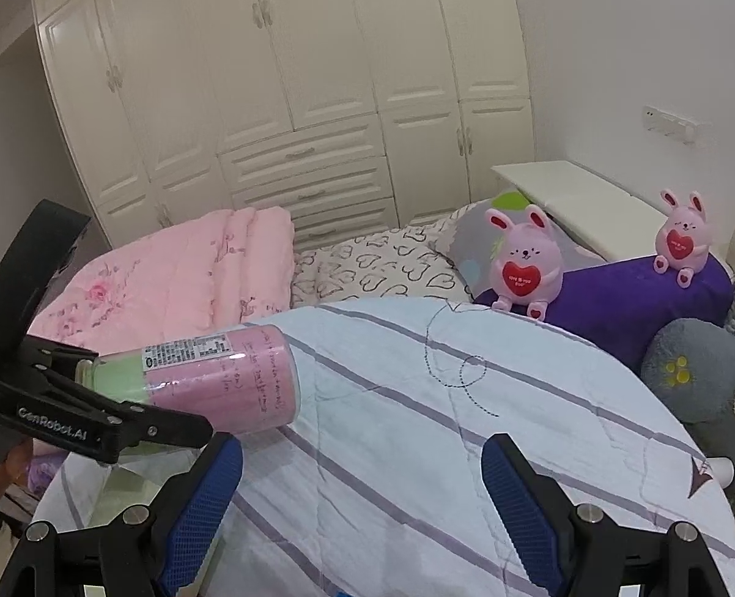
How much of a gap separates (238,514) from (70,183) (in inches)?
144.37

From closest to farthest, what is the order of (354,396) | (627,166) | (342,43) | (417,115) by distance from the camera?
(354,396) → (627,166) → (342,43) → (417,115)

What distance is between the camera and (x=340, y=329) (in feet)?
1.13

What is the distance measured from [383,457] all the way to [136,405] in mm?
151

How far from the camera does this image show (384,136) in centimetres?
170.3

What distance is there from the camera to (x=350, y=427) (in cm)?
25.1

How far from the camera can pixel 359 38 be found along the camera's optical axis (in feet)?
4.68

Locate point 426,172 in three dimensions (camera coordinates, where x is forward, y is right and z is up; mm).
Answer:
(1813, 295, 636)

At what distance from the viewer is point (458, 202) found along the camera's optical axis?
1.91 meters

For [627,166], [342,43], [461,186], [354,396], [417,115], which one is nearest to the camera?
[354,396]

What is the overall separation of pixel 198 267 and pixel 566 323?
0.92 m

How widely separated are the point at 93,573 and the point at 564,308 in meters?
0.59

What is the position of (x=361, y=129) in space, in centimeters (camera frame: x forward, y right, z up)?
(167.2, -2.7, 80.8)

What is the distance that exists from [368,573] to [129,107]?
2.06m

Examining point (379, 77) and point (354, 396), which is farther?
point (379, 77)

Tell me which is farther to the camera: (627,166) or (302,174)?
(302,174)

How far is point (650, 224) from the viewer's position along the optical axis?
35.15 inches

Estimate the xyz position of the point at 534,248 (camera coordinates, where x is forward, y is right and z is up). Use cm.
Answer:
(48.7, 23.0, 7.3)

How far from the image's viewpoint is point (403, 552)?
0.557ft

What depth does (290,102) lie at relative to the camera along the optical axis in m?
1.57

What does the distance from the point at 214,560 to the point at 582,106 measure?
1.72 metres

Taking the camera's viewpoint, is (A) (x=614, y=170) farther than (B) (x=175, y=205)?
No

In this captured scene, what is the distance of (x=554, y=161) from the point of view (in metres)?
1.46
